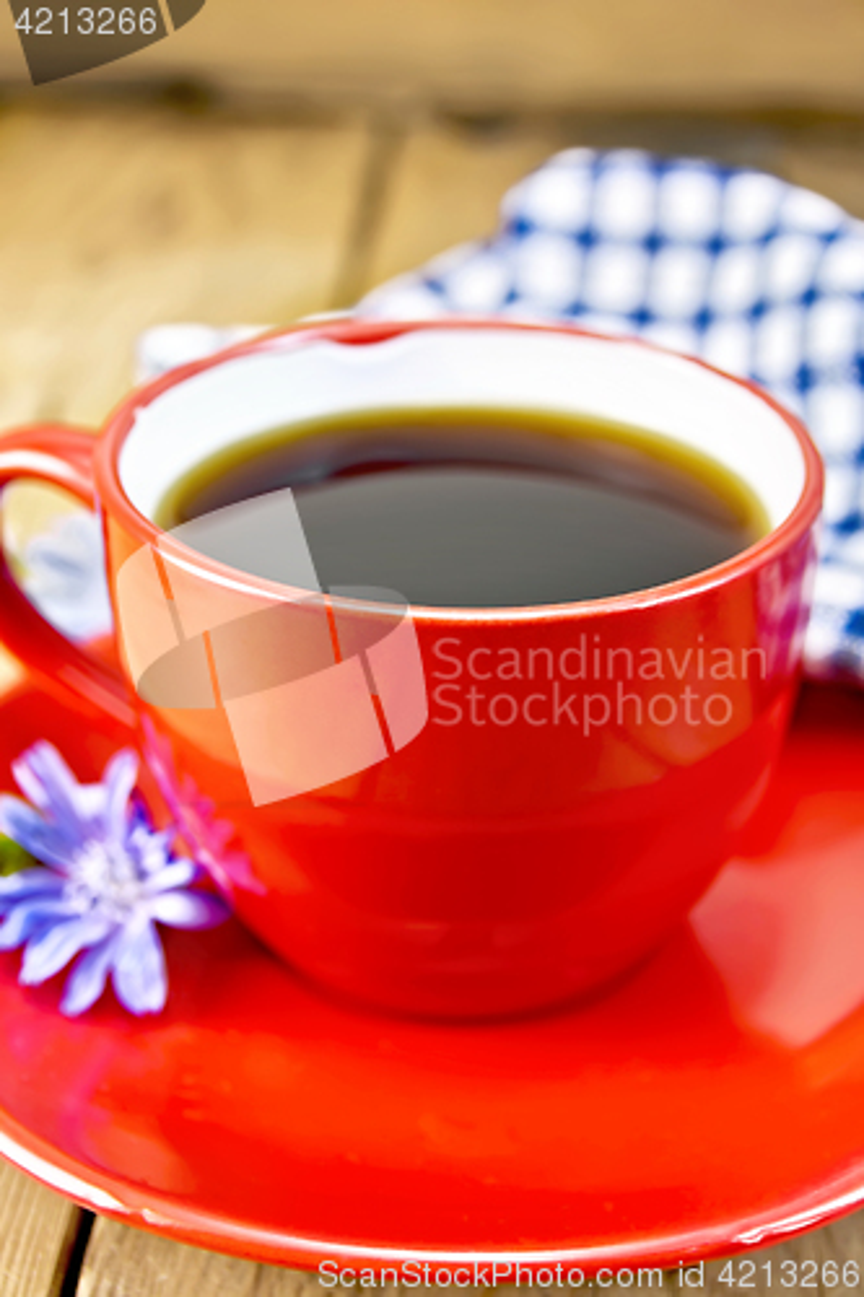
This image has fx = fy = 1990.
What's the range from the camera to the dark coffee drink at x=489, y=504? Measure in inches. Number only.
10.3

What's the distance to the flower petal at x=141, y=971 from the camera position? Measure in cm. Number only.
22.8

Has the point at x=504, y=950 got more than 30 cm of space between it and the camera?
no

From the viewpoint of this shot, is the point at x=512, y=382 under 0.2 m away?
no

